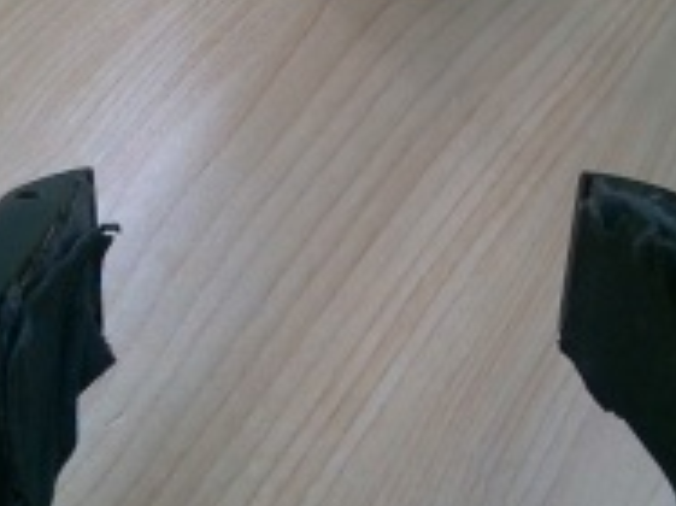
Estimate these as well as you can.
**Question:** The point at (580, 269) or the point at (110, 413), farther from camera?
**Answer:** the point at (110, 413)

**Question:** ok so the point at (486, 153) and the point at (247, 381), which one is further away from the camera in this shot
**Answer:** the point at (486, 153)

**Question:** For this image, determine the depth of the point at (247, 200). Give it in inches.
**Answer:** 7.4 inches

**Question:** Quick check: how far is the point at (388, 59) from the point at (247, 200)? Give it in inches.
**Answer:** 2.4 inches

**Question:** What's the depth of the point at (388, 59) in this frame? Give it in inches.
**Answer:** 8.5 inches

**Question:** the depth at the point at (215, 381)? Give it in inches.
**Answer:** 6.6 inches

